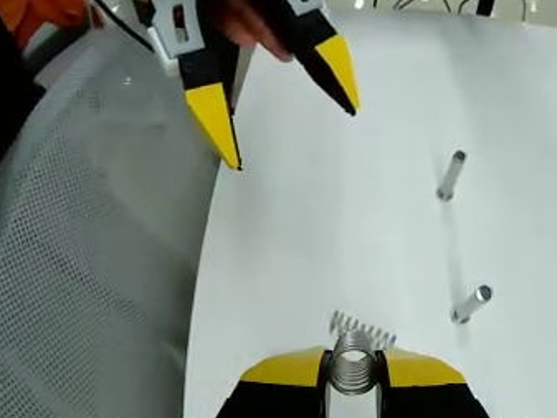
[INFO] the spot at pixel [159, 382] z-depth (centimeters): 32.8
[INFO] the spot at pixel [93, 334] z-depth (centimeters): 27.4
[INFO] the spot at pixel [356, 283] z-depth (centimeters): 27.2
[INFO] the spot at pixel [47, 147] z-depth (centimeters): 23.6
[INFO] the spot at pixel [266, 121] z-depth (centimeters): 38.6
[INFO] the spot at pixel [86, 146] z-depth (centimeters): 27.2
